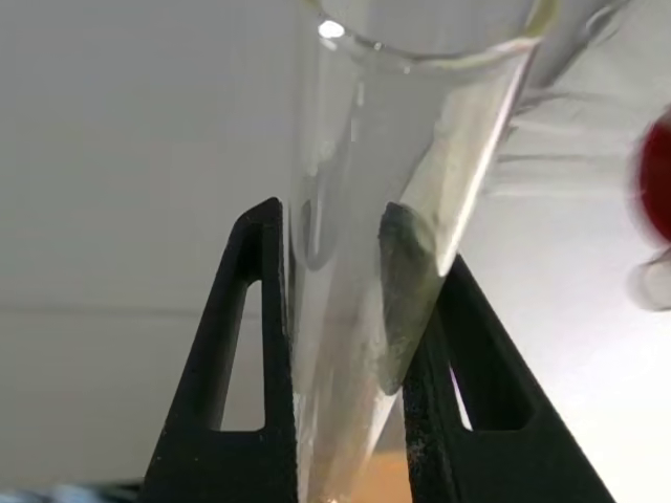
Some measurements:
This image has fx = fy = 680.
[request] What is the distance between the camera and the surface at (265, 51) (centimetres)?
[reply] Roughly 39.5 cm.
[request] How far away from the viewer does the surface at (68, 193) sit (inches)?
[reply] I'd say 17.1 in.
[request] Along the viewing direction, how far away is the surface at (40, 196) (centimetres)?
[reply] The depth is 42.8 cm.
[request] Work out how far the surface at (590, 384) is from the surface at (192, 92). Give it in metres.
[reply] ~0.308 m
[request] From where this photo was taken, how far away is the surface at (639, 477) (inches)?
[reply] 16.3 in from the camera.
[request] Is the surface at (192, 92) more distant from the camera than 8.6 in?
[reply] yes
